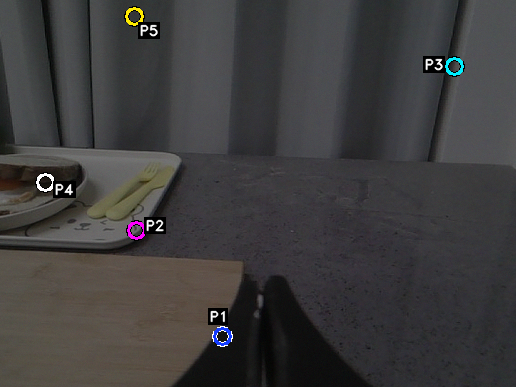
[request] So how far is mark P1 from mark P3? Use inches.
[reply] 27.1
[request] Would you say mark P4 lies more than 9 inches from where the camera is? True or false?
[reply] True.
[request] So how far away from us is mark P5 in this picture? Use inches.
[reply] 27.0
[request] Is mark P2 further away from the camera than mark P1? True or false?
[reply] True.
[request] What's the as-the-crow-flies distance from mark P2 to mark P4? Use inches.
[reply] 5.2
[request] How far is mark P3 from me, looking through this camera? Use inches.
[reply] 26.4
